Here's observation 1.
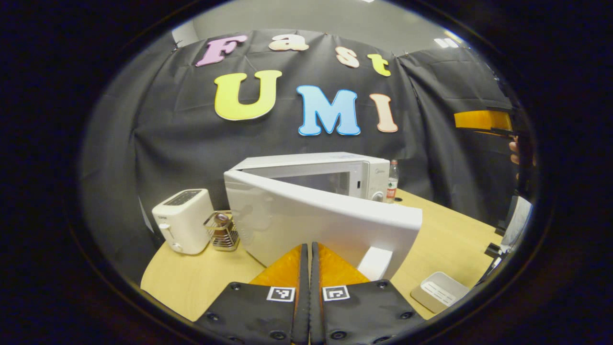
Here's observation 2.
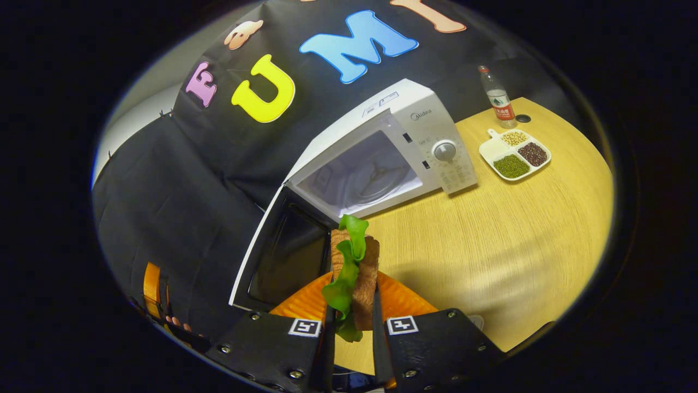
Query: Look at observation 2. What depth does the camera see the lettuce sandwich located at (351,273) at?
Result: It's about 10.6 centimetres away.
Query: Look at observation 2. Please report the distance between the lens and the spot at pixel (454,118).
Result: The camera is 48.8 centimetres from the spot at pixel (454,118).
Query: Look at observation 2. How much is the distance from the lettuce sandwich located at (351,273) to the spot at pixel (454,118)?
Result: I get 65.8 centimetres.
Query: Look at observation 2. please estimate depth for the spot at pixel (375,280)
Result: Its depth is about 10.9 centimetres.
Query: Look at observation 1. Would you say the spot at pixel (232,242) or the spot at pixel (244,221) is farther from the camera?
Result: I'd go with the spot at pixel (232,242).
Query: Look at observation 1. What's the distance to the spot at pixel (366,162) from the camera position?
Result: 38.9 centimetres from the camera.
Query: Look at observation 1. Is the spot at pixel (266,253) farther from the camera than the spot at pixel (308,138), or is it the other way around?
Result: It's the spot at pixel (308,138).
